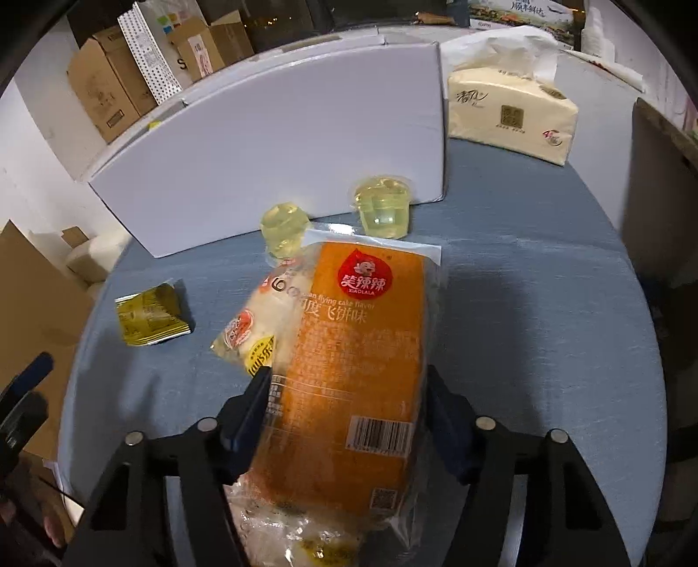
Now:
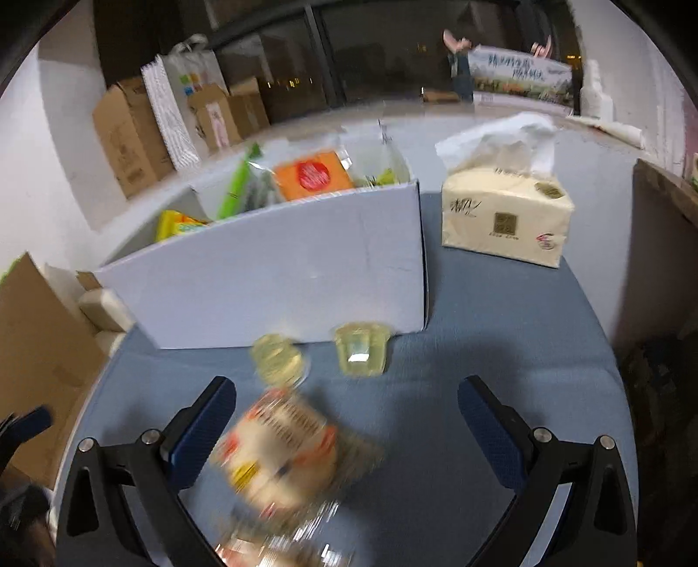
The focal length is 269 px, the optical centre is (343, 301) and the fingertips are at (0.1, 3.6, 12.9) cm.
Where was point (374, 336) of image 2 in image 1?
[397, 193]
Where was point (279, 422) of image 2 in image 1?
[297, 290]
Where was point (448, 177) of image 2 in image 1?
[454, 72]
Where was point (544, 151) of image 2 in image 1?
[546, 61]
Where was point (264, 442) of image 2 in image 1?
[281, 313]
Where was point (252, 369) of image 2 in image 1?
[262, 248]
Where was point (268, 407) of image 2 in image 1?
[283, 275]
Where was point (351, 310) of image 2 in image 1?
[370, 172]
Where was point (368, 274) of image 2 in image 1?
[389, 132]
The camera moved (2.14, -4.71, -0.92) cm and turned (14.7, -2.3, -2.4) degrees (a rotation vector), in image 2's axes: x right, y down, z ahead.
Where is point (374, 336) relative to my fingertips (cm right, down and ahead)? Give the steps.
In image 1: (397, 193)
Lens distortion: too large to triangulate
Estimated depth: about 17.2 cm
Right of the camera = (x - centre x) * depth / focal length = (374 - 343) * 17.2 / 269 = 2.0 cm
Down from the camera = (y - centre y) * depth / focal length = (336 - 301) * 17.2 / 269 = 2.2 cm
Offset = (right, down, depth) - fingertips = (2.0, 2.2, 17.2) - (0.1, 3.6, 12.9) = (1.9, -1.4, 4.3) cm
Would closing now pinch that exact spot? no
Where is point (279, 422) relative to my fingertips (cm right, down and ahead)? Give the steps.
In image 1: (297, 290)
Lens distortion: too large to triangulate
Estimated depth: about 15.3 cm
Right of the camera: about -4.0 cm
Down from the camera: about 7.6 cm
Offset = (right, down, depth) - fingertips = (-4.0, 7.6, 15.3) - (0.1, 3.6, 12.9) = (-4.1, 4.0, 2.4) cm
Would closing now pinch that exact spot? no
